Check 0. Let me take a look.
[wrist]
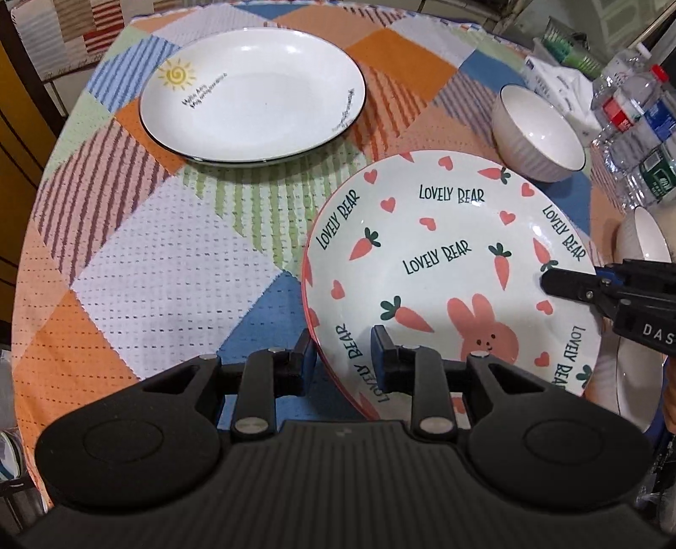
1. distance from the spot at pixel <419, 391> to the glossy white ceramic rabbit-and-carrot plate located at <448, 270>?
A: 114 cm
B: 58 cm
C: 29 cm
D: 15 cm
D
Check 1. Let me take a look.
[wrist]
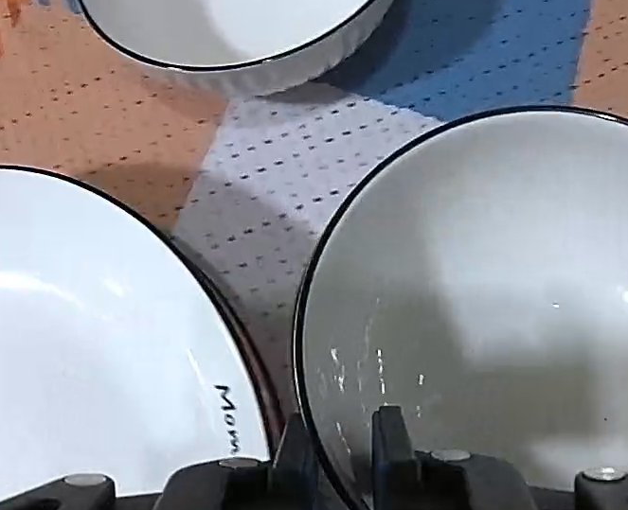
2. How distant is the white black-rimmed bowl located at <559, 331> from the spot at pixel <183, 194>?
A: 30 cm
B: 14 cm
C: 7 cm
B
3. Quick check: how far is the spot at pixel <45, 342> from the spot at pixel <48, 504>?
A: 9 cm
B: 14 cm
B
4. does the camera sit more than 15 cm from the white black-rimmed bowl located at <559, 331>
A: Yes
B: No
A
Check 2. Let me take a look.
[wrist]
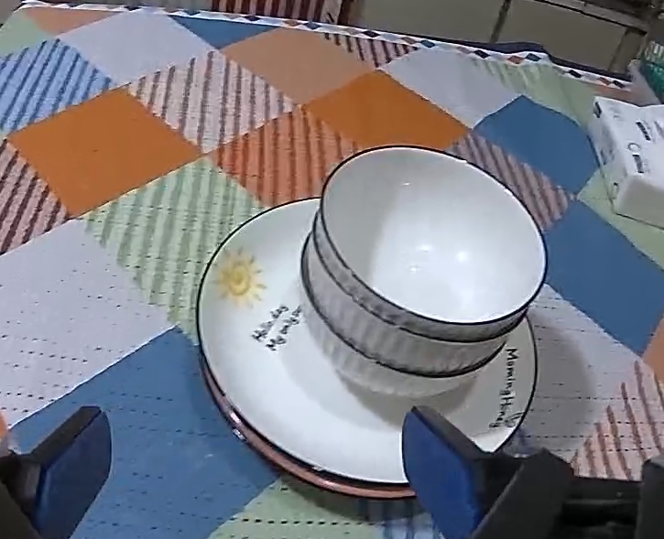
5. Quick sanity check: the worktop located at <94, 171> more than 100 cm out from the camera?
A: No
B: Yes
A
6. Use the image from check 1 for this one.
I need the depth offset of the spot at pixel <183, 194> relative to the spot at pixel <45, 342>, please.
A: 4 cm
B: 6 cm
A
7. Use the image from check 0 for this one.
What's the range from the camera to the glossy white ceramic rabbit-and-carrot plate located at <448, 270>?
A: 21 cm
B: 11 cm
A
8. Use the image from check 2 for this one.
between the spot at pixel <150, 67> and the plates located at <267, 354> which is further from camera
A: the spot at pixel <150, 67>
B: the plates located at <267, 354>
A
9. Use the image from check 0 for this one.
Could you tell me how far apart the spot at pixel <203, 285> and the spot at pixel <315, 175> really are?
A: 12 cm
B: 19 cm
A
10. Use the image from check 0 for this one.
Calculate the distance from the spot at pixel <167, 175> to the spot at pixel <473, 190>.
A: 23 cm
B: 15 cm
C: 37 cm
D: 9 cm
A
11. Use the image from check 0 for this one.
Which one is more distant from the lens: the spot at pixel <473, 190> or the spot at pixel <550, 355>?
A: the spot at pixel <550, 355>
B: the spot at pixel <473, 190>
B
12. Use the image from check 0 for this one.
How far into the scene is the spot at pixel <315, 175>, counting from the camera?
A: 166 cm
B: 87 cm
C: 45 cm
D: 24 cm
D
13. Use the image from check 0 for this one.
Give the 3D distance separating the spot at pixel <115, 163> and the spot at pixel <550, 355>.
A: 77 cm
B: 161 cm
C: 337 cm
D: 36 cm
D
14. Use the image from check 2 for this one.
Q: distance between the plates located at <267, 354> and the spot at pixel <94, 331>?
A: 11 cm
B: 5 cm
A
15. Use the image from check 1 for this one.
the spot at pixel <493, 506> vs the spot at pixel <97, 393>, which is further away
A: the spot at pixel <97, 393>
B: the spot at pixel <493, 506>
A
